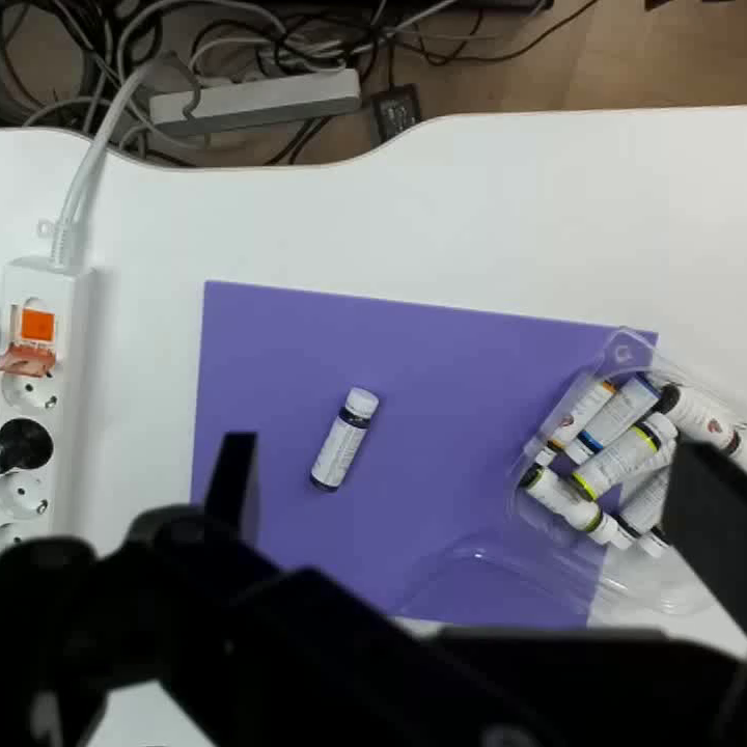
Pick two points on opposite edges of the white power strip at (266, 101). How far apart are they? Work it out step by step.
Actual span ≈ 32.0 cm
Edges: (152, 118), (359, 88)
Span in the image = √((359 - 152)² + (118 - 88)²) = 209 px
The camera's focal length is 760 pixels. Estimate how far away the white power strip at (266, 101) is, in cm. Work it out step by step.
Depth = focal length · actual span / span in the image = 760 · 32.0 / 209 = 116.4 cm
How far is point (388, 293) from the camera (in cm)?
54.0
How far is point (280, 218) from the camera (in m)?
0.527
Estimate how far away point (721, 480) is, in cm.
13.9
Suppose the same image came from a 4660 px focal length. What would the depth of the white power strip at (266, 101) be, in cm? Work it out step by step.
Depth = focal length · actual span / span in the image = 4660 · 32.0 / 209 = 713.5 cm
